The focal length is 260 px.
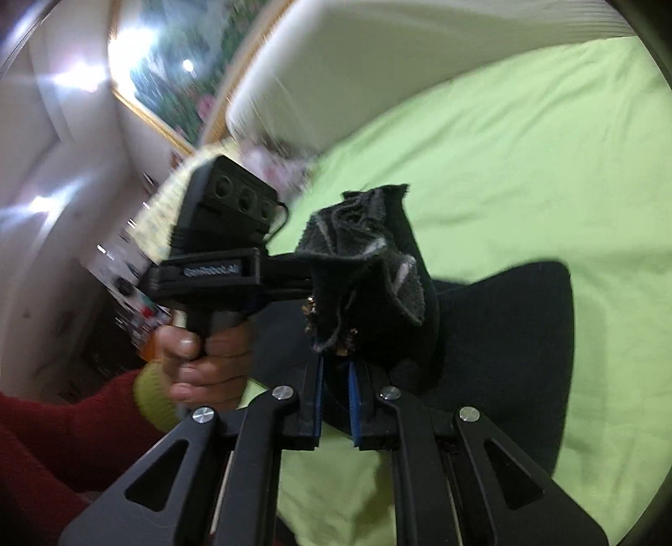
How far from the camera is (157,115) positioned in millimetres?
1058

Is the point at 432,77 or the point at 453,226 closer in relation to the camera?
the point at 453,226

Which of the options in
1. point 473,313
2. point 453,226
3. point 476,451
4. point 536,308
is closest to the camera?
point 476,451

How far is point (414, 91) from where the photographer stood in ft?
1.28

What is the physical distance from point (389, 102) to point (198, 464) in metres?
0.59

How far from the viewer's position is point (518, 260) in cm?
15.0

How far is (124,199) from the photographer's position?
2.10 meters

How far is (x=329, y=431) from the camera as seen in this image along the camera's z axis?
0.600ft

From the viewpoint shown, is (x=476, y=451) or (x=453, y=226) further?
(x=453, y=226)

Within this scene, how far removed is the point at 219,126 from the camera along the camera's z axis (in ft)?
3.28

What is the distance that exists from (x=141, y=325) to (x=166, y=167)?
160.5 cm

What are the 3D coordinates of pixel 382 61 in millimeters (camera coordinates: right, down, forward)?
(92, -419, 358)

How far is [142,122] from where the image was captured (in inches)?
45.34

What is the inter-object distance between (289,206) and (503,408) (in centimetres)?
66.5

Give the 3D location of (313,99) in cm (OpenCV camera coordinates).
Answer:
(-5.3, -42.8, 50.8)

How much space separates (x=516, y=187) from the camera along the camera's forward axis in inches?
7.08

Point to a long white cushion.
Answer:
[420,58]

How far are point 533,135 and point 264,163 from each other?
68.1 cm
